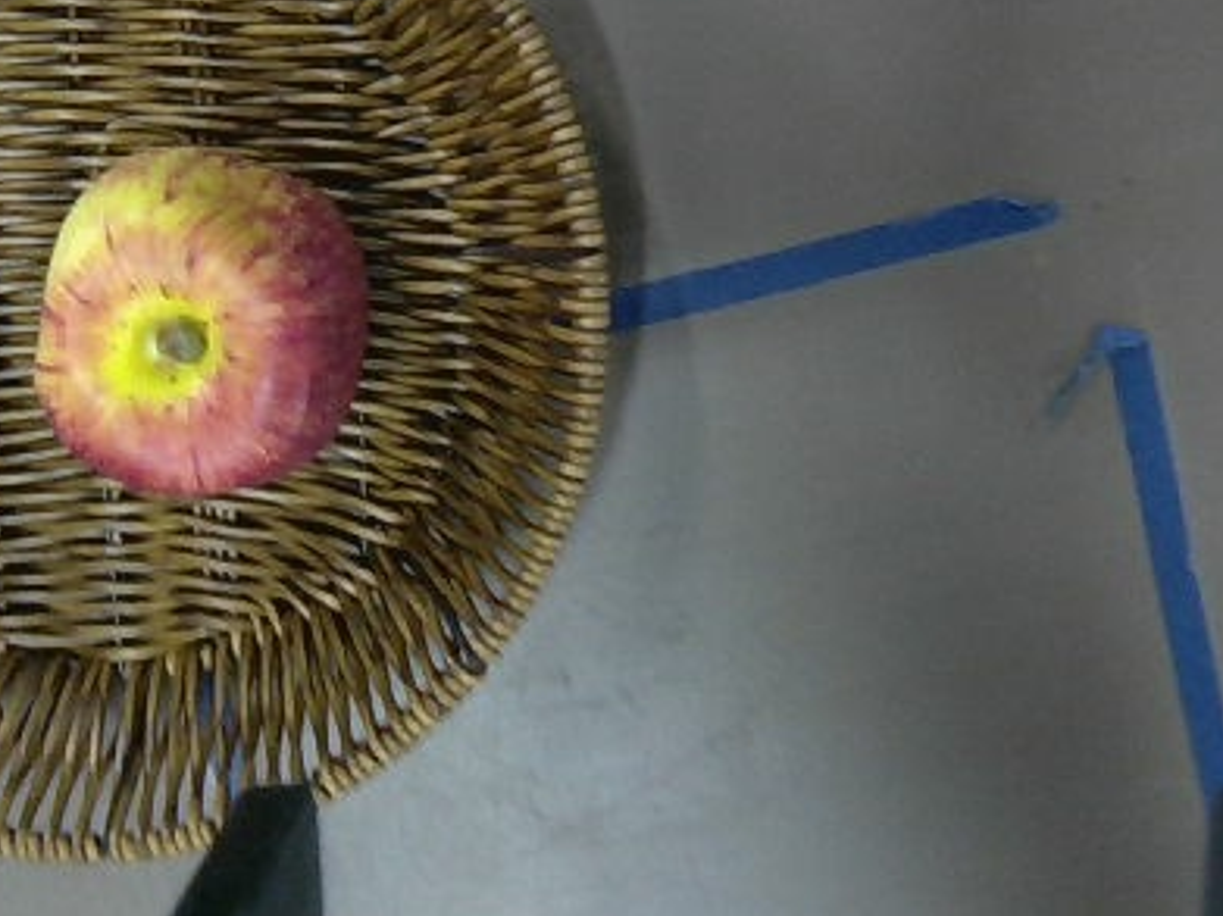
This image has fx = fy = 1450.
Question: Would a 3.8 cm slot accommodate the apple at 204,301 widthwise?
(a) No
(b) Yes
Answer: a

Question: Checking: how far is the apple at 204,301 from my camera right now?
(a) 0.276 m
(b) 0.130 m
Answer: a

